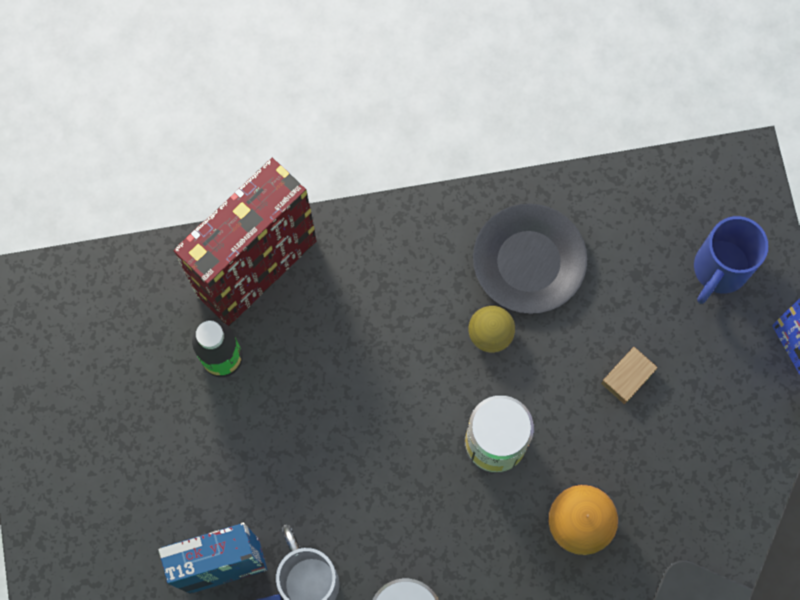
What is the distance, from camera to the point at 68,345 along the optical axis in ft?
6.068

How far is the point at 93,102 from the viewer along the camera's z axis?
270.5 centimetres

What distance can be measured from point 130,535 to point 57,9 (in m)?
1.296

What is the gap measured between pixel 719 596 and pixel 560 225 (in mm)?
488

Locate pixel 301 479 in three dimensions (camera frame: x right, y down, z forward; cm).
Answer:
(-11.9, 21.6, 180.8)

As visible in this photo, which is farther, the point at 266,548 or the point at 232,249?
the point at 266,548

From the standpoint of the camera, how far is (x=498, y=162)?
267.5 centimetres

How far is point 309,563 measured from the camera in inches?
70.01

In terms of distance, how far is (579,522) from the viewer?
5.648 feet

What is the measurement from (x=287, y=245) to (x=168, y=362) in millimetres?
213

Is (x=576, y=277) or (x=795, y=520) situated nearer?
(x=795, y=520)

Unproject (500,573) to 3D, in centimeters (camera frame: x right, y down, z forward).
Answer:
(11.9, 32.5, 177.9)

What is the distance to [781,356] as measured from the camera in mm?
1845

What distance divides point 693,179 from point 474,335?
0.357 m

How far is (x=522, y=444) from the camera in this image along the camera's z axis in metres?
1.707

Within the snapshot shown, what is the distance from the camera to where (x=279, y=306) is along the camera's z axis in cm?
186.2
